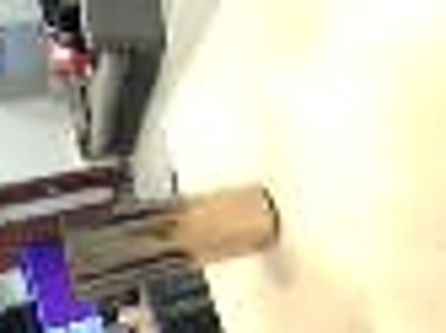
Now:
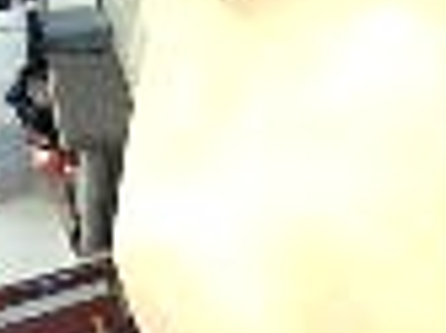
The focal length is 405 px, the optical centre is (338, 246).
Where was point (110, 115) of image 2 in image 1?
[136, 17]
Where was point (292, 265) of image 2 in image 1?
[412, 82]
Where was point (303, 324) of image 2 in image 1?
[412, 130]
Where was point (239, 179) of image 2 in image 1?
[368, 20]
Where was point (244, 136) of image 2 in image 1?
out of view
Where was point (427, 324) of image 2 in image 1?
out of view
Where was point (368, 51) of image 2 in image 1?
out of view
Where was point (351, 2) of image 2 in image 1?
out of view
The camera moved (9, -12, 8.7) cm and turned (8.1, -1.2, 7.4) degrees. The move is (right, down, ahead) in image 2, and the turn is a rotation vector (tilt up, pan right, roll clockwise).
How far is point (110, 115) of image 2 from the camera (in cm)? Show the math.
In image 1: (136, 17)
Lens distortion: too large to triangulate
Depth by eye ≈ 262.3 cm
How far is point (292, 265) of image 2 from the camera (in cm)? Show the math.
In image 1: (412, 82)
Lens distortion: too large to triangulate
Depth by eye ≈ 27.9 cm
